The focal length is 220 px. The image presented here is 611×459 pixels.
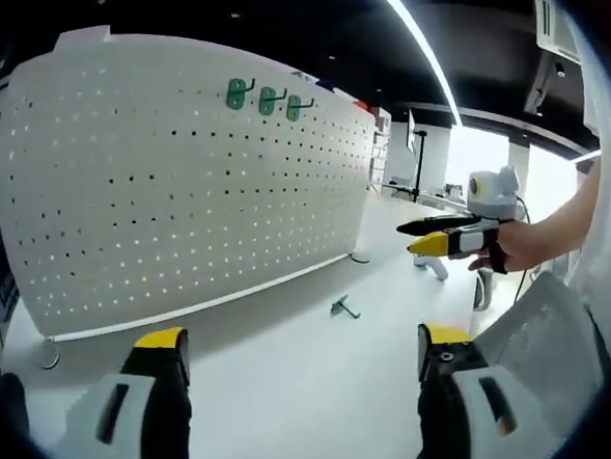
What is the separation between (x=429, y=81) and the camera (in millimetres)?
2849

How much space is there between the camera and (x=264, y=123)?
0.950 ft

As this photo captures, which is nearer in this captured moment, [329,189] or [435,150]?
[329,189]

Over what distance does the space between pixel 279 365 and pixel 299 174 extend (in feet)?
0.964

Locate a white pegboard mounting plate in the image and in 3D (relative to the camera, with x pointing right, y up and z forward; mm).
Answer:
(185,171), at (-146, 70, 232)

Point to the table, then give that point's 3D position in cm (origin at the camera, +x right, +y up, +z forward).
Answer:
[278,388], at (-3.0, -18.0, 19.9)

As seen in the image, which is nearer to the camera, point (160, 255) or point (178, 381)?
point (178, 381)

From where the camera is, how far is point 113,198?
175 mm

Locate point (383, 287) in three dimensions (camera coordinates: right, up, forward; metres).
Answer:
(0.167, -0.123, 0.440)

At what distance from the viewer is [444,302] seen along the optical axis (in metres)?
0.386

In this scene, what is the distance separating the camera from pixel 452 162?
4.283 metres

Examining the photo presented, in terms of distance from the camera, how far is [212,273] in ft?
0.997

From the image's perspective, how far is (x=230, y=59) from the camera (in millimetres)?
213

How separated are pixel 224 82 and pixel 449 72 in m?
3.983

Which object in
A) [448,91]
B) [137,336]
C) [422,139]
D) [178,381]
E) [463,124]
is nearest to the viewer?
[178,381]

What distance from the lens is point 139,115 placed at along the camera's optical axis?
166mm

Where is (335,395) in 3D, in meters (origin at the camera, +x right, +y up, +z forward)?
(0.035, -0.189, 0.197)

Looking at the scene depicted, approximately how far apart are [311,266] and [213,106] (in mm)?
366

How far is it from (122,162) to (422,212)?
1622 mm
